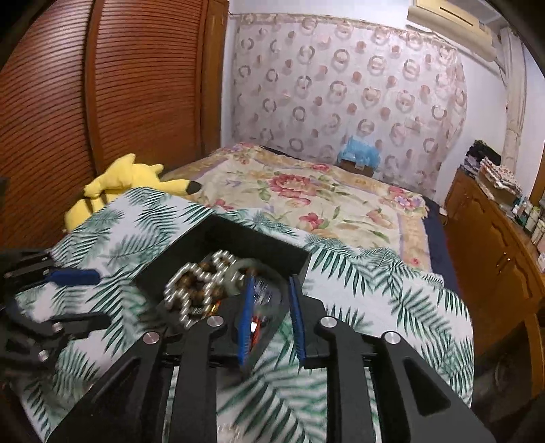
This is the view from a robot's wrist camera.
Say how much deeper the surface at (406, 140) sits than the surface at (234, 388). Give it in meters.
1.320 metres
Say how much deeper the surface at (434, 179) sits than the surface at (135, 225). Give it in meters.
1.180 metres
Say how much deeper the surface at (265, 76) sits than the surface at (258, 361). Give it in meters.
1.480 metres
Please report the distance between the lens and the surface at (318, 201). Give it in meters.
0.961 metres
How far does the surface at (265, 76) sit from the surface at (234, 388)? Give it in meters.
2.224 metres
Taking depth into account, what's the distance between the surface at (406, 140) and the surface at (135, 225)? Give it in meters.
2.009 metres
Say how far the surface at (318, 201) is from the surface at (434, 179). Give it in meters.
1.445 metres
